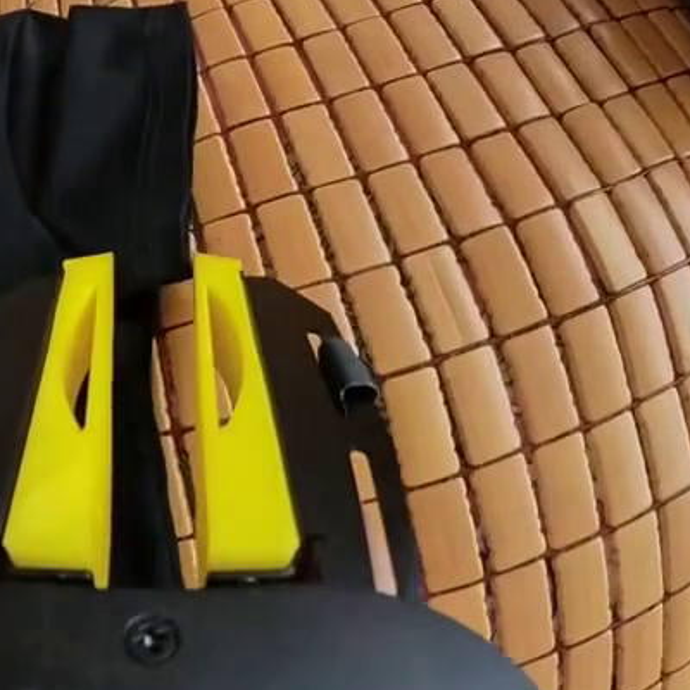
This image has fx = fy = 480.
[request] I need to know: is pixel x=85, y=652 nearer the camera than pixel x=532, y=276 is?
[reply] Yes
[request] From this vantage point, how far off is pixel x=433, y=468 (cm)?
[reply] 23.6 centimetres
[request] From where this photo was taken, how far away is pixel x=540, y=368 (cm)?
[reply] 24.4 centimetres
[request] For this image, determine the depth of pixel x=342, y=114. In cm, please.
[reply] 26.7 centimetres
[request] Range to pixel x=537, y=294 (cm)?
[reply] 25.0 centimetres
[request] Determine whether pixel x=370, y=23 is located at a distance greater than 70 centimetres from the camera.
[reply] No
